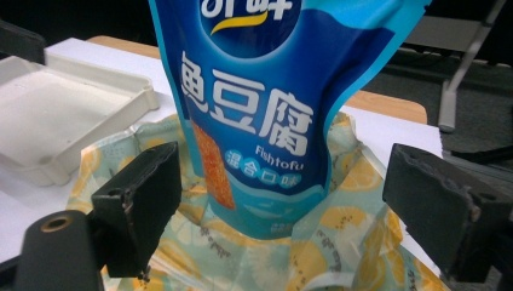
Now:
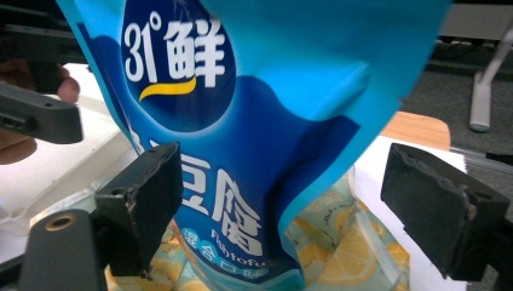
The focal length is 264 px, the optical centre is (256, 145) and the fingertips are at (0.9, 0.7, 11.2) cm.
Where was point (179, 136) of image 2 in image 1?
[243, 62]
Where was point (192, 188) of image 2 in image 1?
[245, 110]
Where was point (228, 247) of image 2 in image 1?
[274, 154]
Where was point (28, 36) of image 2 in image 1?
out of view
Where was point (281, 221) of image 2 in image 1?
[327, 117]
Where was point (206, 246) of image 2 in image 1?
[249, 163]
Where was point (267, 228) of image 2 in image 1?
[316, 124]
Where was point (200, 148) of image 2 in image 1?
[259, 72]
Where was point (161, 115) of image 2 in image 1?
[229, 46]
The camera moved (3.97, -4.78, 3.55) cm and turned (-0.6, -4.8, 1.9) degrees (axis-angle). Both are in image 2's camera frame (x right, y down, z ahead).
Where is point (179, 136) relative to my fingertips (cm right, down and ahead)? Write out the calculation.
Match in image 1: (243, 62)
Lens distortion: small
With the camera's turn undone = (243, 62) rotated by (0.6, 4.8, -1.9) degrees = (262, 59)
Parallax in x = 262 − 179 = 83 px
Pixels from centre = 262 − 256 = 6 px
Depth = (focal length × move right − pixels from centre × move ahead) / parallax = (264 × 3.97 − 6 × 3.55) / 83 = (1048.08 − 21.3) / 83 = 1026.78 / 83 = 12.4 cm
Right of the camera = (x − centre x) × depth / focal length = (179 − 256) × 12.4 / 264 = -3.6 cm
Down from the camera = (y − centre y) × depth / focal length = (136 − 145) × 12.4 / 264 = -0.4 cm
Offset = (right, down, depth) − fingertips = (-3.6, -0.4, 12.4) − (0.9, 0.7, 11.2) = (-4.5, -1.1, 1.2) cm
Would closing now pinch that exact spot? maybe
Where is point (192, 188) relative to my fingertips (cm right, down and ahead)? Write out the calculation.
Match in image 1: (245, 110)
Lens distortion: small
With the camera's turn undone = (245, 110) rotated by (0.6, 4.8, -1.9) degrees = (266, 107)
Parallax in y = 107 − 188 = -81 px
Pixels from centre = 107 − 145 = -38 px
Depth = (focal length × move down − pixels from centre × move ahead) / parallax = (264 × (-4.78) − (-38) × 3.55) / (-81) = (-1261.92 − (-134.9)) / (-81) = -1127.02 / (-81) = 13.9 cm
Right of the camera = (x − centre x) × depth / focal length = (192 − 256) × 13.9 / 264 = -3.4 cm
Down from the camera = (y − centre y) × depth / focal length = (188 − 145) × 13.9 / 264 = 2.3 cm
Offset = (right, down, depth) − fingertips = (-3.4, 2.3, 13.9) − (0.9, 0.7, 11.2) = (-4.3, 1.6, 2.7) cm
Would closing now pinch that exact spot? no
